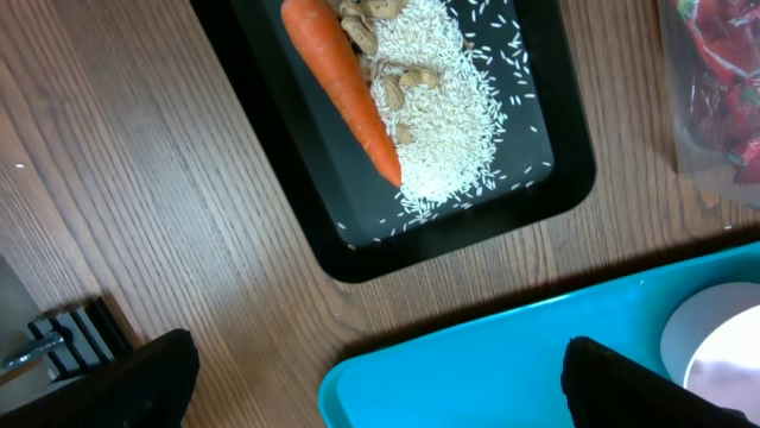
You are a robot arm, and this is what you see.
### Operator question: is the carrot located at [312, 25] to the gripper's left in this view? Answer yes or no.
Yes.

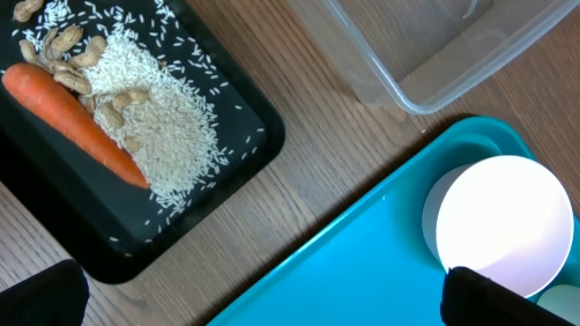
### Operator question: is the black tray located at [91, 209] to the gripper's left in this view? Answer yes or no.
Yes.

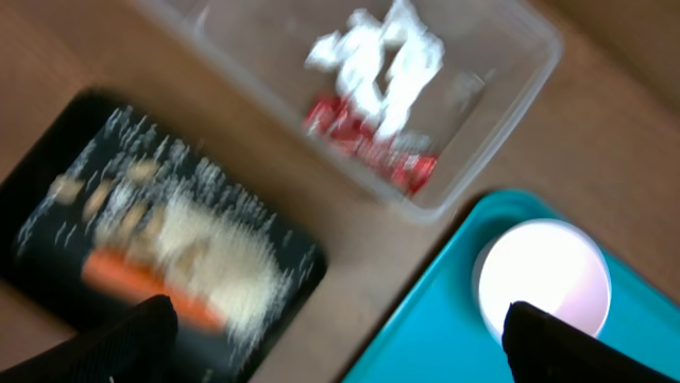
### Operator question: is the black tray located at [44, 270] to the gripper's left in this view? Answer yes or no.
Yes.

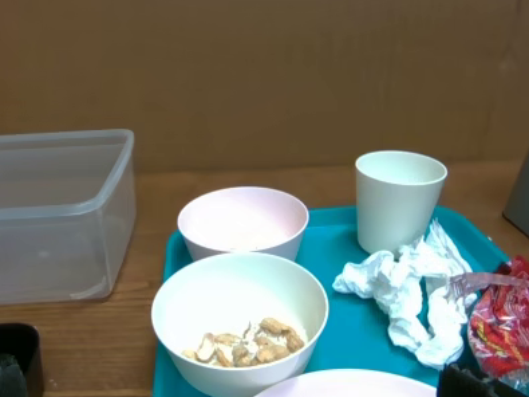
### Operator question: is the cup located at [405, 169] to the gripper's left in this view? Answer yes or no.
No.

